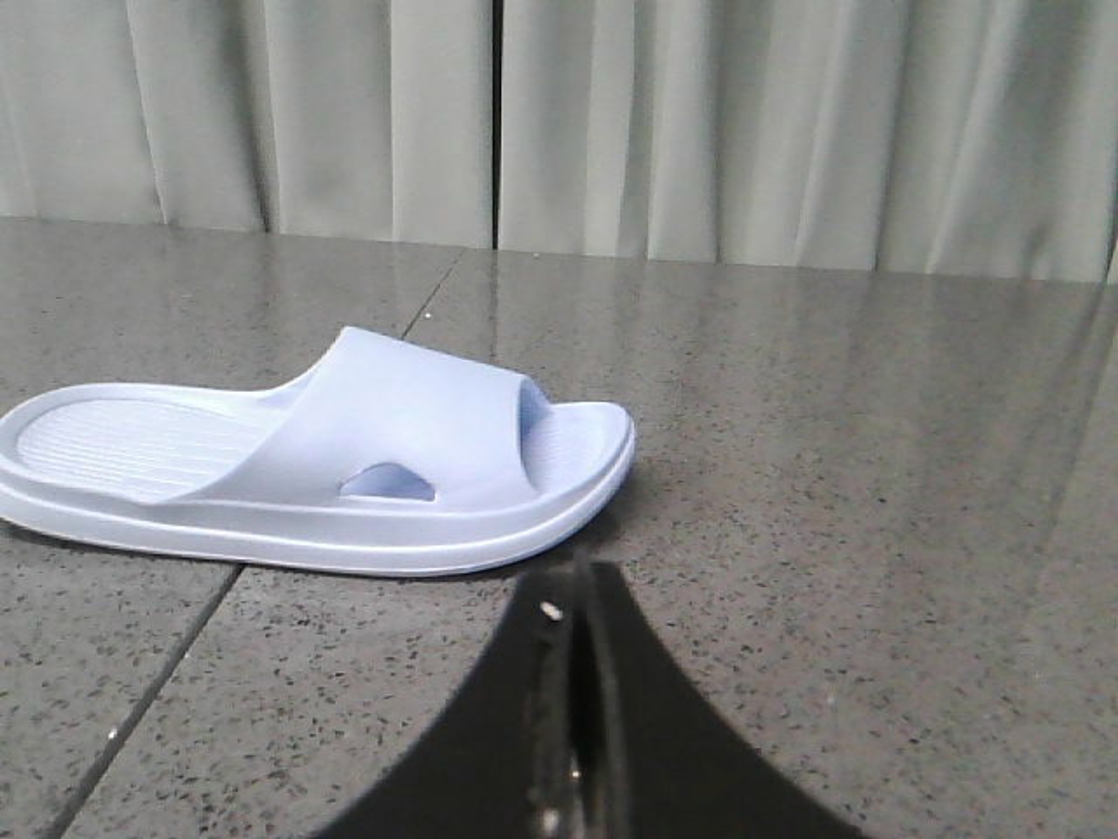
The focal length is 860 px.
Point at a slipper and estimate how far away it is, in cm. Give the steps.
Pixel: (334, 465)
Opposite edges: (304, 569), (326, 350)
Apparent span = sqrt((326 - 304)**2 + (569 - 350)**2) = 220 px
Real span ~ 7.9 cm
Depth = focal length * real span / apparent span = 860 * 7.9 / 220 = 30.9 cm
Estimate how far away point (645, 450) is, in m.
0.388
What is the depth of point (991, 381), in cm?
49.3
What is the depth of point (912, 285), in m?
0.688
